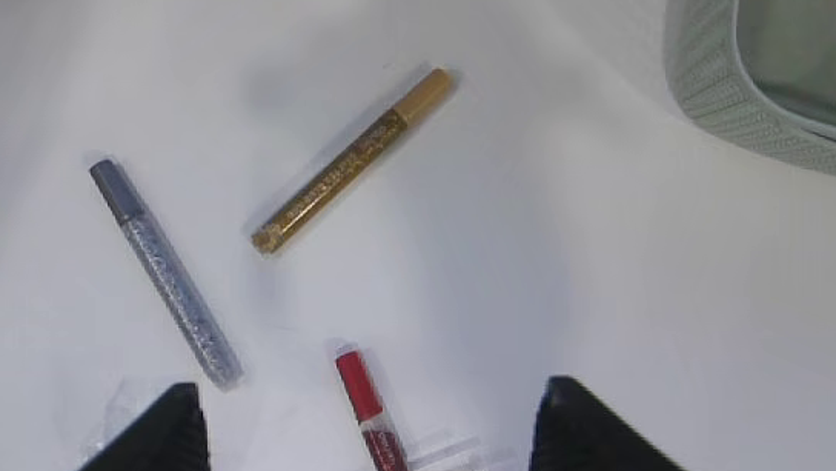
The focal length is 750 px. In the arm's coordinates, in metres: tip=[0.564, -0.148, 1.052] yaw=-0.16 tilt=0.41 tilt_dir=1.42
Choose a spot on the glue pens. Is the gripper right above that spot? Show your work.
Glue pens: pixel (348, 162)
Going straight down, the gripper lands at: (359, 284)
Offset right in the image ~ -0.005 m
Offset up in the image ~ 0.062 m
Image right, in the arm's axes = (cos(yaw), sin(yaw)) = (cos(-0.16), sin(-0.16)) = (0.987, -0.159)
Image up, in the arm's axes = (-sin(yaw), cos(yaw)) = (0.159, 0.987)
Move = offset right * image right + offset up * image up = -0.005 * (0.987, -0.159) + 0.062 * (0.159, 0.987) = (0.005, 0.062) m
Target = tip + move = (0.564, -0.148) + (0.005, 0.062) = (0.569, -0.086) m
Length of the move = sqrt(0.005**2 + 0.062**2) = 0.062 m
Lined up (within 0.02 m)? 0.062 >= 0.02, so no
